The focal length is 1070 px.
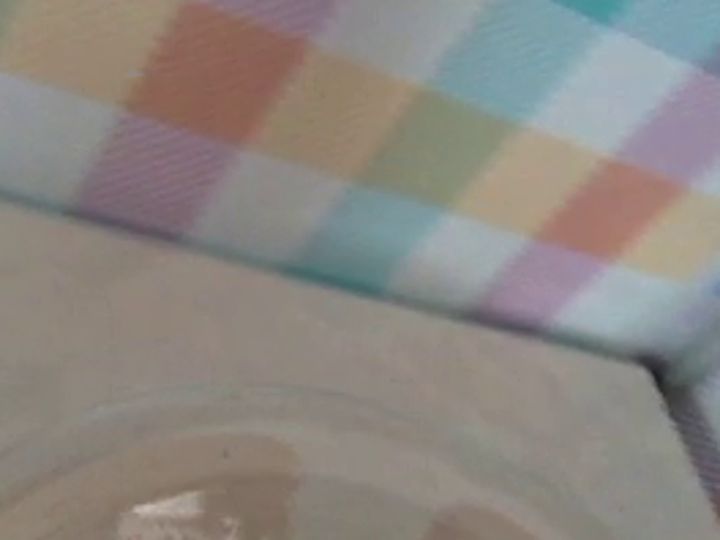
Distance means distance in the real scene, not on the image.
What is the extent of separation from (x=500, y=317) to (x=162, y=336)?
0.357 meters

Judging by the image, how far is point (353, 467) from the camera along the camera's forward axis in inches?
2.96

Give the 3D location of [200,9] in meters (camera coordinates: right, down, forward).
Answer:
(-0.095, -0.152, 0.634)

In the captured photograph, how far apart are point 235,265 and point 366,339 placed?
0.365 feet

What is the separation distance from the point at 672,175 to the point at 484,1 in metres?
0.252

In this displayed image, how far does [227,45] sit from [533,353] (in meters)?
0.394

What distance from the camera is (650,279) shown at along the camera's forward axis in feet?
3.102

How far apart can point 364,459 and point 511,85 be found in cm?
68.6

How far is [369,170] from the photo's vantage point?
2.509 ft

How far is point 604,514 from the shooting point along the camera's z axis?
0.815m

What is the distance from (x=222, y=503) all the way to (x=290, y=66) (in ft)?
2.058

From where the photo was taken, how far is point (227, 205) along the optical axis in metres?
0.755

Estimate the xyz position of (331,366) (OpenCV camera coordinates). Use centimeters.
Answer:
(-2.1, 6.8, 74.8)

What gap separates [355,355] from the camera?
770 millimetres

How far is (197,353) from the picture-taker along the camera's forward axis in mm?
680

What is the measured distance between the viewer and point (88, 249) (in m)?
0.686

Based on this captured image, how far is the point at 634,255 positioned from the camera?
91.3 centimetres

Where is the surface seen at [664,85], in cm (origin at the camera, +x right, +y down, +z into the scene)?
(20.7, -12.5, 77.4)
